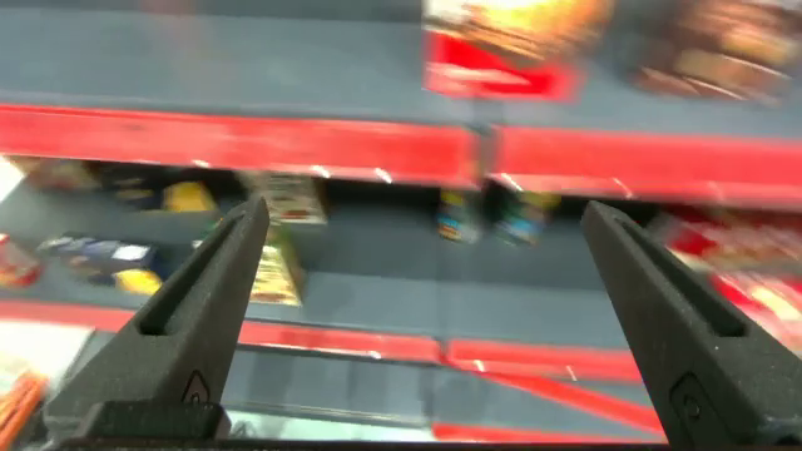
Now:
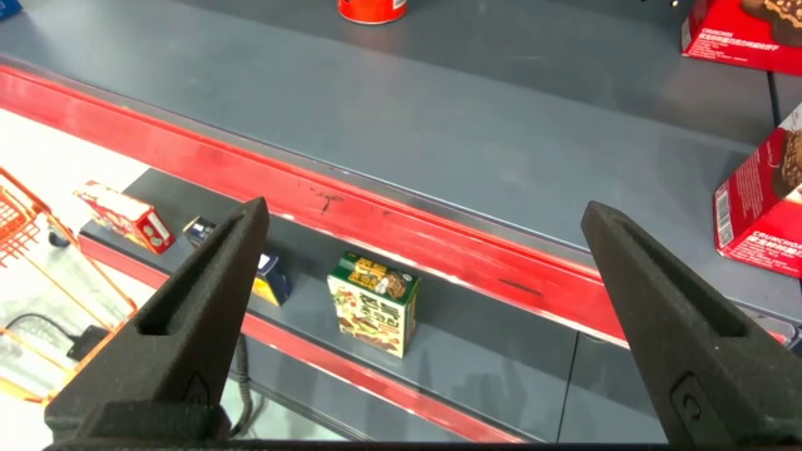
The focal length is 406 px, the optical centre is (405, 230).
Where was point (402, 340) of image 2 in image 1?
[294, 286]
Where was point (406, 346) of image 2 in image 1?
[302, 293]
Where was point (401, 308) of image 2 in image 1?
[277, 251]
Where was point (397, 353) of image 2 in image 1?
[292, 302]
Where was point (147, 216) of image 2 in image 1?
[1, 248]
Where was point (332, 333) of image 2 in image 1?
hidden
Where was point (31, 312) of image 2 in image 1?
out of view
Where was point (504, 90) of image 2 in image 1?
[284, 18]
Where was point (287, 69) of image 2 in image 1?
[78, 36]
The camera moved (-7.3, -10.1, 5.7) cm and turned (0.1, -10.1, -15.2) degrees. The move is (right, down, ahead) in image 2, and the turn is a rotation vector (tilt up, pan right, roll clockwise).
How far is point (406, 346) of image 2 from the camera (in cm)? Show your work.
Match in image 1: (302, 293)
Lens distortion: small
With the camera's turn undone = (302, 293) rotated by (-0.1, 10.1, 15.2) degrees = (362, 273)
Parallax in y = 273 - 346 = -73 px
Pixels from centre = 273 - 230 = 43 px
Depth = (focal length × move down - pixels from centre × move ahead) / parallax = (406 × (-10.1) - 43 × 5.7) / (-73) = (-4100.6 - 245.1) / (-73) = -4345.7 / (-73) = 59.5 cm
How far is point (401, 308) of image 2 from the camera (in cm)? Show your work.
Match in image 1: (277, 251)
Lens distortion: small
With the camera's turn undone = (277, 251) rotated by (-0.1, 10.1, 15.2) degrees = (350, 227)
Parallax in y = 227 - 308 = -81 px
Pixels from centre = 227 - 230 = -3 px
Depth = (focal length × move down - pixels from centre × move ahead) / parallax = (406 × (-10.1) - (-3) × 5.7) / (-81) = (-4100.6 - (-17.1)) / (-81) = -4083.5 / (-81) = 50.4 cm
